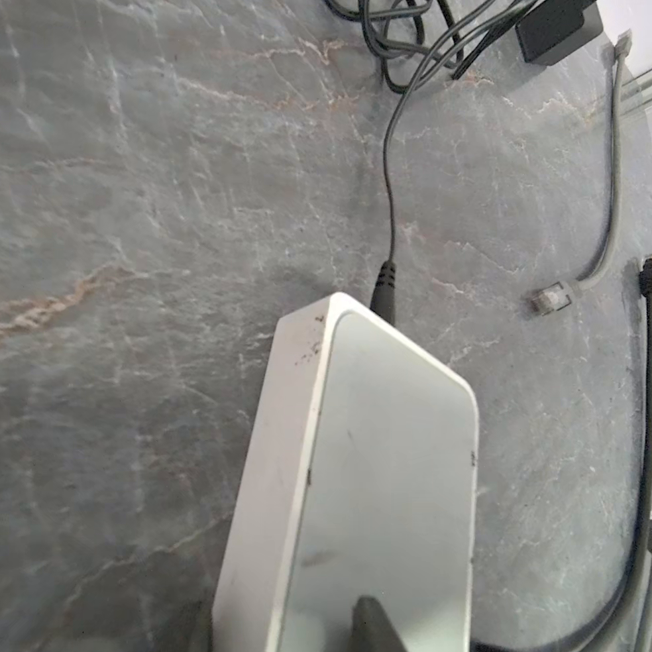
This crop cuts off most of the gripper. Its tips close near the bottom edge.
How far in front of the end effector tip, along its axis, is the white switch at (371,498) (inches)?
0.8 inches
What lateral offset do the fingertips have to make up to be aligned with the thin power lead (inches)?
1.6 inches right
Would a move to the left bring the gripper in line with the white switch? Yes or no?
No
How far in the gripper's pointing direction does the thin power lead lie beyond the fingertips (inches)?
3.4 inches
